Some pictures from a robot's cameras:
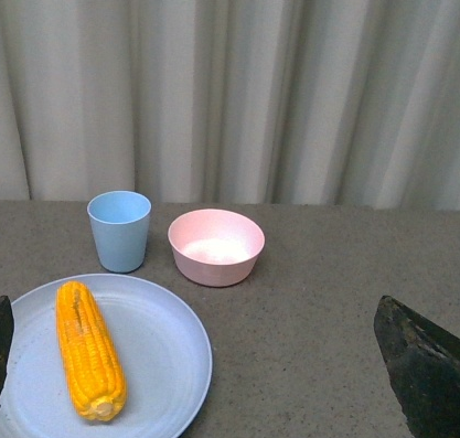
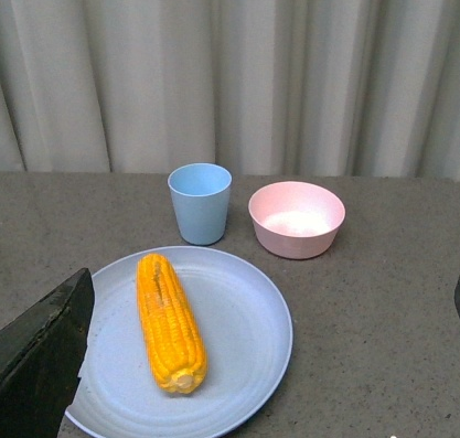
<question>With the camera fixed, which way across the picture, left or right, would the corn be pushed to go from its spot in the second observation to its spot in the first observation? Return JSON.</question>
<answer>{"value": "left"}</answer>
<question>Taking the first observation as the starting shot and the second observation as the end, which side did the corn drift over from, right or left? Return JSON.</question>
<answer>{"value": "left"}</answer>
